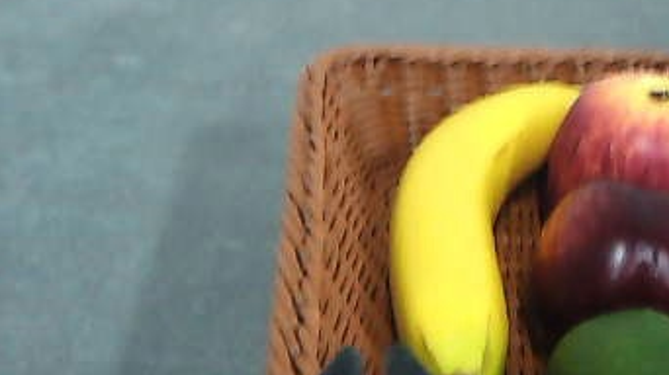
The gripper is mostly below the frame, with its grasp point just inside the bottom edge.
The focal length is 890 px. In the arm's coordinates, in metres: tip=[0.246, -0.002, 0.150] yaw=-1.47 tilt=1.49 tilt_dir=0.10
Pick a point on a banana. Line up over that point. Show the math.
Banana: at (452, 227)
Going straight down, the gripper lands: below the picture
Offset right in the picture ≈ 0.027 m
Offset up in the picture ≈ 0.169 m
Picture right, in the arm's axes = (cos(yaw), sin(yaw)) = (cos(-1.47), sin(-1.47)) = (0.101, -0.995)
Picture up, in the arm's axes = (-sin(yaw), cos(yaw)) = (0.995, 0.101)
Move = offset right × picture right + offset up × picture up = 0.027 × (0.101, -0.995) + 0.169 × (0.995, 0.101) = (0.171, -0.010) m
Goal = tip + move = (0.246, -0.002) + (0.171, -0.010) = (0.417, -0.012) m
Length of the move = √(0.171² + (-0.010)²) = 0.171 m
Lined up before the move (within 0.02 m)? 0.171 ≥ 0.02, so no
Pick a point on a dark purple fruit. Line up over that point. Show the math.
Dark purple fruit: at (632, 252)
Going straight down, the gripper lands: below the picture
Offset right in the picture ≈ 0.082 m
Offset up in the picture ≈ 0.143 m
Picture right, in the arm's axes = (cos(yaw), sin(yaw)) = (cos(-1.47), sin(-1.47)) = (0.101, -0.995)
Picture up, in the arm's axes = (-sin(yaw), cos(yaw)) = (0.995, 0.101)
Move = offset right × picture right + offset up × picture up = 0.082 × (0.101, -0.995) + 0.143 × (0.995, 0.101) = (0.151, -0.067) m
Goal = tip + move = (0.246, -0.002) + (0.151, -0.067) = (0.397, -0.069) m
Length of the move = √(0.151² + (-0.067)²) = 0.165 m
Lined up before the move (within 0.02 m)? 0.165 ≥ 0.02, so no
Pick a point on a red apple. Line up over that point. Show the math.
Red apple: at (644, 139)
Going straight down, the gripper lands: below the picture
Offset right in the picture ≈ 0.099 m
Offset up in the picture ≈ 0.201 m
Picture right, in the arm's axes = (cos(yaw), sin(yaw)) = (cos(-1.47), sin(-1.47)) = (0.101, -0.995)
Picture up, in the arm's axes = (-sin(yaw), cos(yaw)) = (0.995, 0.101)
Move = offset right × picture right + offset up × picture up = 0.099 × (0.101, -0.995) + 0.201 × (0.995, 0.101) = (0.210, -0.078) m
Goal = tip + move = (0.246, -0.002) + (0.210, -0.078) = (0.456, -0.080) m
Length of the move = √(0.210² + (-0.078)²) = 0.224 m
Lined up before the move (within 0.02 m)? 0.224 ≥ 0.02, so no
